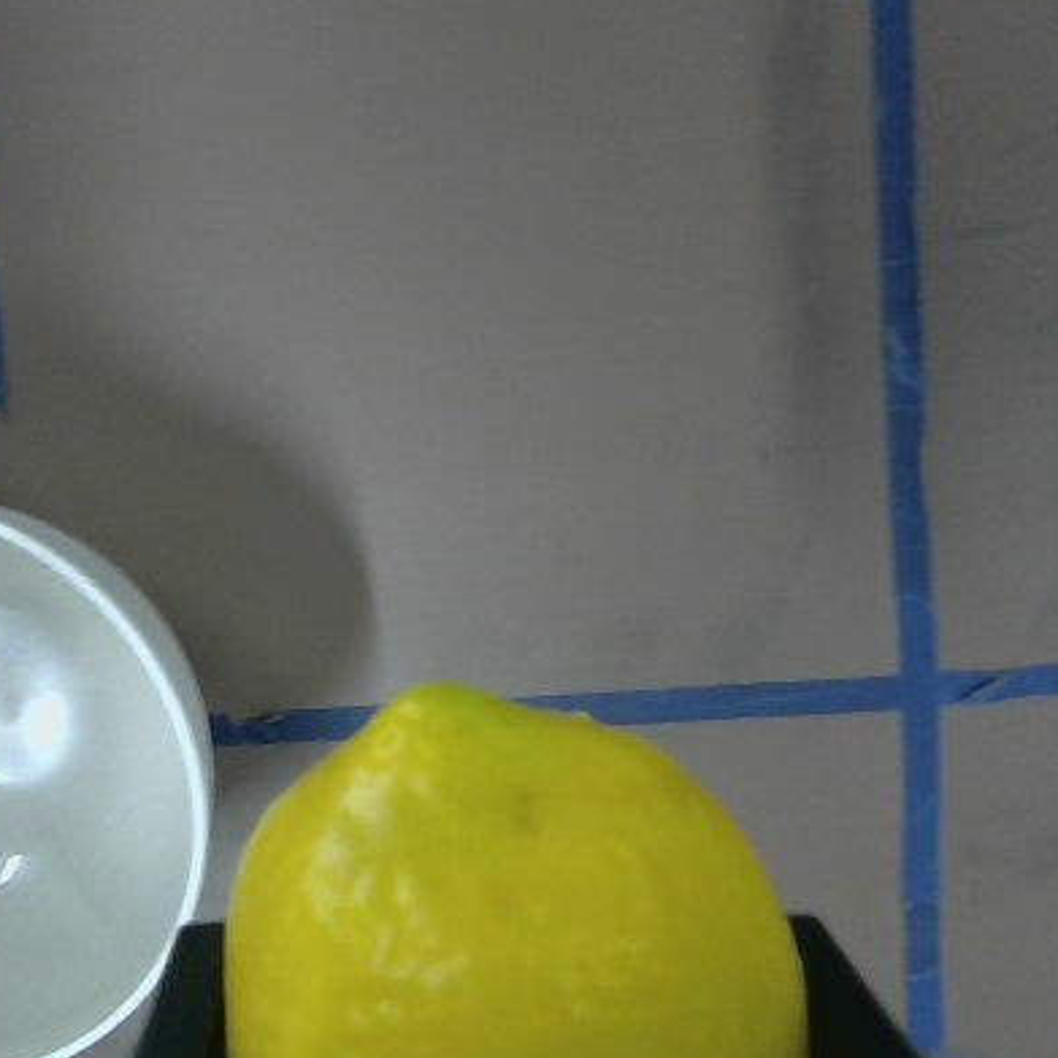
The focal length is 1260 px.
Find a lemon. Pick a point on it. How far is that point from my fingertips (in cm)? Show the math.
Where the fingertips would meet: at (495, 980), depth ≈ 16.0 cm
Lemon: at (510, 945), depth ≈ 12.0 cm
Ahead = object depth − fingertip depth = 12.0 − 16.0 = -4.0 cm
Right of the fingertips ≈ -0.2 cm
Down from the fingertips ≈ -1.8 cm
Straight-line distance = √(ahead² + right² + down²) = √((-4.0)² + (-0.2)² + (-1.8)²) = 4.4 cm
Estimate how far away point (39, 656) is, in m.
0.362
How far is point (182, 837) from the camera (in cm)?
32.5
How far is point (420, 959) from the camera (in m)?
0.120
